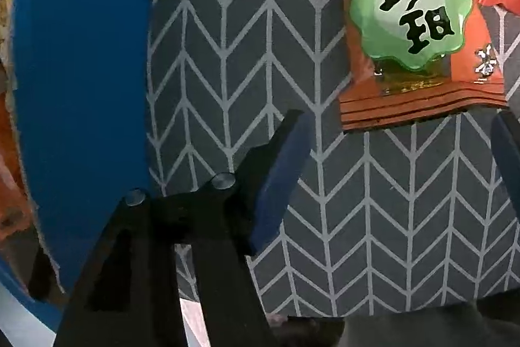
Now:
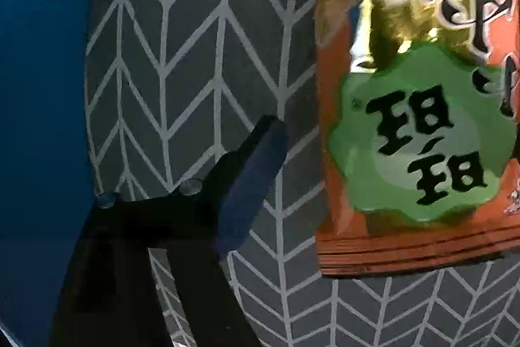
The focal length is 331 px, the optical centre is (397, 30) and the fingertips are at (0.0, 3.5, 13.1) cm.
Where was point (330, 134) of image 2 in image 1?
[350, 1]
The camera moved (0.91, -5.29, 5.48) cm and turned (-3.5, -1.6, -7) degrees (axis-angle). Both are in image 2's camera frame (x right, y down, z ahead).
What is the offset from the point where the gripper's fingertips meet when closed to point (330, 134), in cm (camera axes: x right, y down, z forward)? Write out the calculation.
Same point in image 1: (350, 1)
Lens distortion: small
With the camera's turn undone = (350, 1) rotated by (3.5, 1.6, 7) degrees = (364, -24)
Disparity in y = -24 - 134 = -158 px
Pixels from centre = -24 - 30 = -54 px
Depth = (focal length · move down - pixels from centre · move ahead) / disparity = (331 · (-5.29) - (-54) · 5.48) / (-158) = (-1750.99 - (-295.92)) / (-158) = -1455.07 / (-158) = 9.2 cm
Right of the camera = (x - centre x) · depth / focal length = (330 - 397) · 9.2 / 331 = -1.9 cm
Down from the camera = (y - centre y) · depth / focal length = (134 - 30) · 9.2 / 331 = 2.9 cm
From the fingertips = (right, down, depth) - fingertips = (-1.9, 2.9, 9.2) - (0.0, 3.5, 13.1) = (-1.9, -0.6, -3.9) cm
Between the fingers? maybe
